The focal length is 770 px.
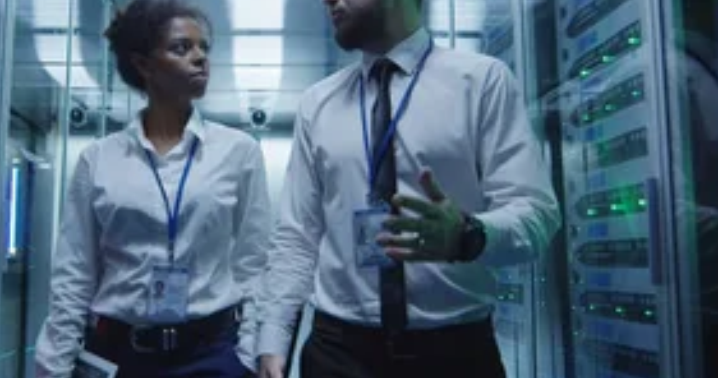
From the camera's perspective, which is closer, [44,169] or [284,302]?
[284,302]

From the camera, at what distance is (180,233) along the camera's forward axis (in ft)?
6.09

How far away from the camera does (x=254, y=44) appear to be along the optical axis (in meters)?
6.29

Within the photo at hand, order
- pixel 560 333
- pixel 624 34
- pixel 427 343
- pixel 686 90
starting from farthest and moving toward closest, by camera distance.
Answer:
pixel 560 333, pixel 624 34, pixel 686 90, pixel 427 343

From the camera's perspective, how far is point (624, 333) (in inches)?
91.0

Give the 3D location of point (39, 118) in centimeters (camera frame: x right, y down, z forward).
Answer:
(-147, -32, 336)

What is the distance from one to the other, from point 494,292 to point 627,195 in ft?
2.74

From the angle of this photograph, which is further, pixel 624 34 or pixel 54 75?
pixel 54 75

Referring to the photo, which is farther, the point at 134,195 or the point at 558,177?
the point at 558,177

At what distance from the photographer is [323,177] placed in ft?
5.65

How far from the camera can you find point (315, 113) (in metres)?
1.79

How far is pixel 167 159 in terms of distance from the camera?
6.37 feet

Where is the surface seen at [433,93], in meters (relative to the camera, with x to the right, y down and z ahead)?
(0.15, -0.21, 1.69)

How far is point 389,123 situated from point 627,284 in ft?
3.43

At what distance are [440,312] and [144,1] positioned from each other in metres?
1.14

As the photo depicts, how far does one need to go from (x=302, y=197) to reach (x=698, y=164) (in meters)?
0.87

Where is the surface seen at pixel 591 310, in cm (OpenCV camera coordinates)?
(72, 38, 257)

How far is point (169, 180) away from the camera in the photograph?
1.92m

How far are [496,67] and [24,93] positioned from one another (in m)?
2.19

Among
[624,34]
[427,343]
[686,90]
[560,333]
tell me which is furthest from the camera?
[560,333]

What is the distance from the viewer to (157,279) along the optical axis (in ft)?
5.85

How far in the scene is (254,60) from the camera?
22.3 ft

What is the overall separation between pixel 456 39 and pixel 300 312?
7.44ft
